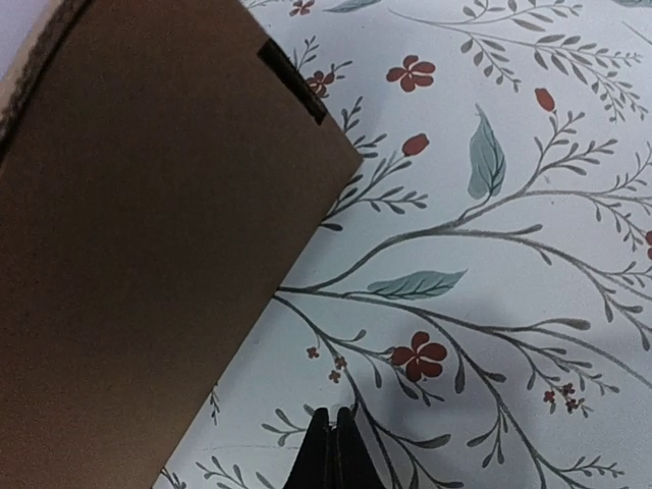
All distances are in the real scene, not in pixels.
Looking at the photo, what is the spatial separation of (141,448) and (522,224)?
0.487 feet

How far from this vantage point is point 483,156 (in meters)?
0.100

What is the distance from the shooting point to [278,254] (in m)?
0.103

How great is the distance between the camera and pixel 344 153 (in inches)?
4.02

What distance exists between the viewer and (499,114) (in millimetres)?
100

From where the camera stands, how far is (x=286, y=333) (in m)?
0.112

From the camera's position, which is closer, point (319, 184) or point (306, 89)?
point (306, 89)

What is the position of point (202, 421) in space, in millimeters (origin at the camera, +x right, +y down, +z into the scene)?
(-49, 70, 118)

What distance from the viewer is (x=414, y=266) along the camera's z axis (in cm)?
10.2

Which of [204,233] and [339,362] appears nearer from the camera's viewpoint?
[204,233]

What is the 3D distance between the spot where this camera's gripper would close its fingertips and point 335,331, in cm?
2.8

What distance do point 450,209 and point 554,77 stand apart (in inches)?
2.51

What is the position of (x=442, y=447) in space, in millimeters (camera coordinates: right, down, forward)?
(35, 62, 89)

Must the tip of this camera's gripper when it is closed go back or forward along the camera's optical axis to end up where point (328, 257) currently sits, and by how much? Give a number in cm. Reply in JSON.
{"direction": "forward", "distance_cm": 1.9}

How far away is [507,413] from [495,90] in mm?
104

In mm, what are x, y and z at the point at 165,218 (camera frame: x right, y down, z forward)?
(-31, -5, 61)

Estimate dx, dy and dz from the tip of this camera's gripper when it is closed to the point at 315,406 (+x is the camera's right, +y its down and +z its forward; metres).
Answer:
(-0.005, 0.001, 0.012)

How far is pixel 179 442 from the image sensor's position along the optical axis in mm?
120

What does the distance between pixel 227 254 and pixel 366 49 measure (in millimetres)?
95

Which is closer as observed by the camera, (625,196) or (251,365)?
(625,196)

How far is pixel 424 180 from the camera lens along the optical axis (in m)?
0.105

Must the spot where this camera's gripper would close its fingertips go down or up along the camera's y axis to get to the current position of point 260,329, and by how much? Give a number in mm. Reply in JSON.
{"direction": "up", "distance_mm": 23}

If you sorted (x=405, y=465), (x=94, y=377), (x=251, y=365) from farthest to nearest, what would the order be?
(x=251, y=365) → (x=405, y=465) → (x=94, y=377)

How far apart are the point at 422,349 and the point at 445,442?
0.031m

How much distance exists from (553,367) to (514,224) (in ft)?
0.146

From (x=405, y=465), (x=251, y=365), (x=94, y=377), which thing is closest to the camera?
(x=94, y=377)

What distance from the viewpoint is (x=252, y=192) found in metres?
0.078
